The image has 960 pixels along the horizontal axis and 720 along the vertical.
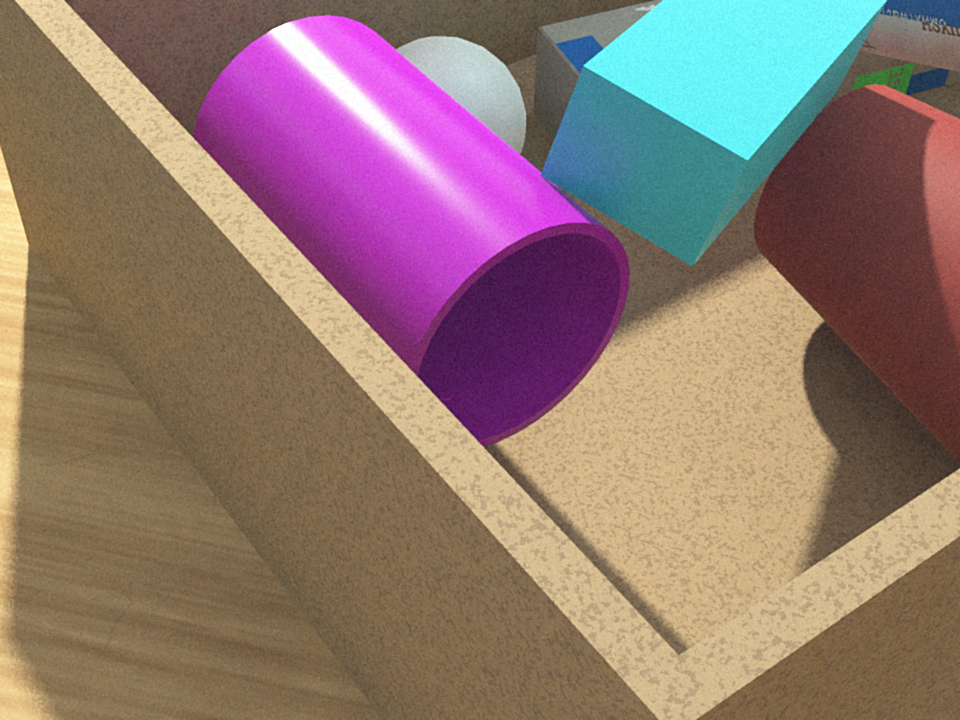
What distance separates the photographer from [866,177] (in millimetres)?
375

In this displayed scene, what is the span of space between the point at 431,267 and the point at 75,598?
0.136 metres

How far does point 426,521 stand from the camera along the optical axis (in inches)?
10.09

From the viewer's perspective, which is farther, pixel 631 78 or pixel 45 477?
pixel 45 477

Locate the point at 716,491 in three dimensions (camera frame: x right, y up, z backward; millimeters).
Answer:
(66, -37, -389)

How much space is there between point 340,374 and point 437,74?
0.196 meters

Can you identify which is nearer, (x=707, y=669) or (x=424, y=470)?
(x=707, y=669)

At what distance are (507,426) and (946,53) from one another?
0.588ft

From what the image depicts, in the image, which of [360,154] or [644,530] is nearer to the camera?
[360,154]

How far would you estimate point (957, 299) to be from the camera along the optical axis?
1.147 ft

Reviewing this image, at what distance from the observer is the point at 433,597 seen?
0.271m

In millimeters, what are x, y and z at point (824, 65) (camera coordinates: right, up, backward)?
(86, 73, -348)

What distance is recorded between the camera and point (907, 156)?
1.222 ft

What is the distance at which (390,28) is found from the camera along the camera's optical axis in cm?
48.5

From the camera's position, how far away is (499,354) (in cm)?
37.3

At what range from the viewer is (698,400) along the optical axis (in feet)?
1.355

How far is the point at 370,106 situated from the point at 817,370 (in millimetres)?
165

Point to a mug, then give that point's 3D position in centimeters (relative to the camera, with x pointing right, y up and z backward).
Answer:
(419, 219), at (-1.4, 3.2, -32.0)
